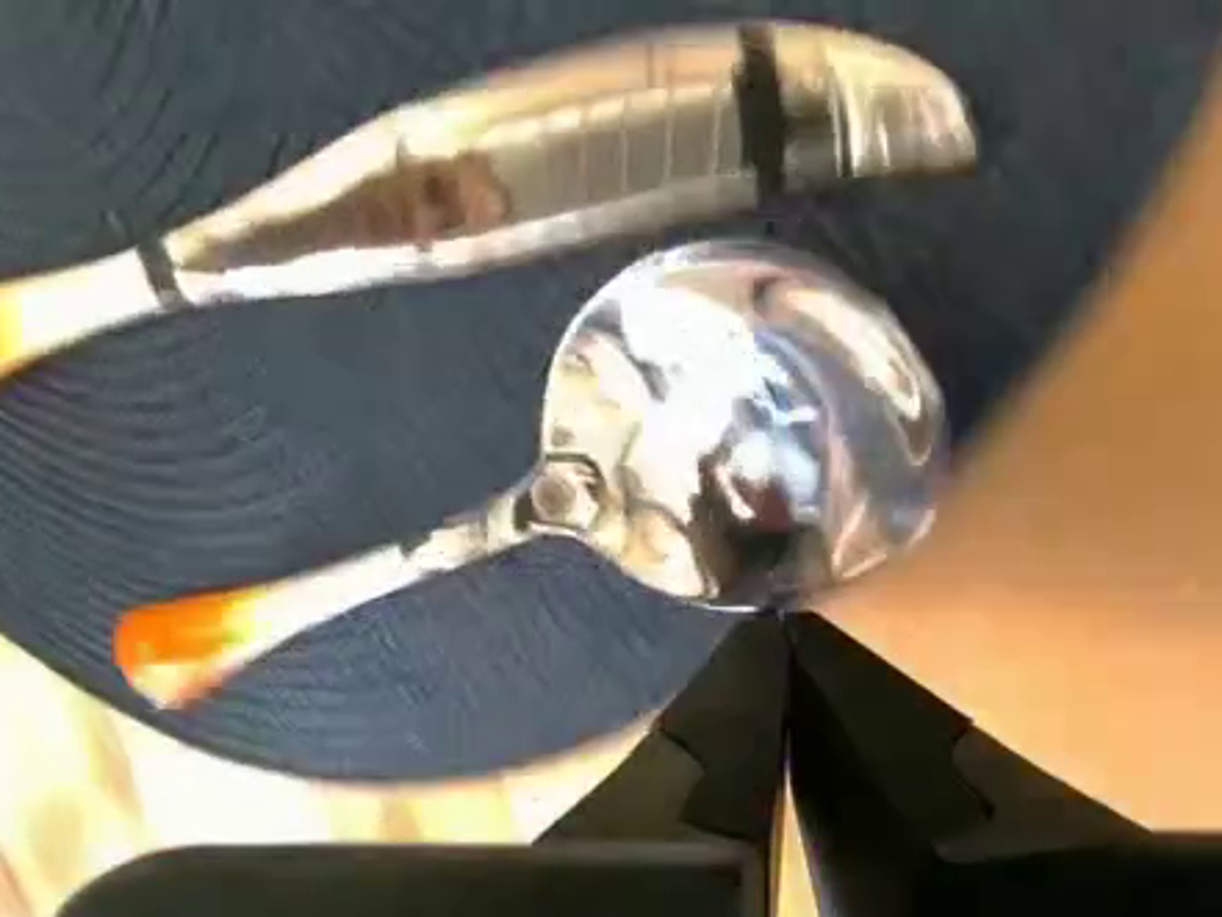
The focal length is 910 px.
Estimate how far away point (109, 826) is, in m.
0.253
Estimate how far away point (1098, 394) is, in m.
0.097
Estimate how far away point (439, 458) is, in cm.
13.9
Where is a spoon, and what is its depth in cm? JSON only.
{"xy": [710, 455], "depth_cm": 10.7}
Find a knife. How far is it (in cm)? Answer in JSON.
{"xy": [447, 181], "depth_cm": 12.0}
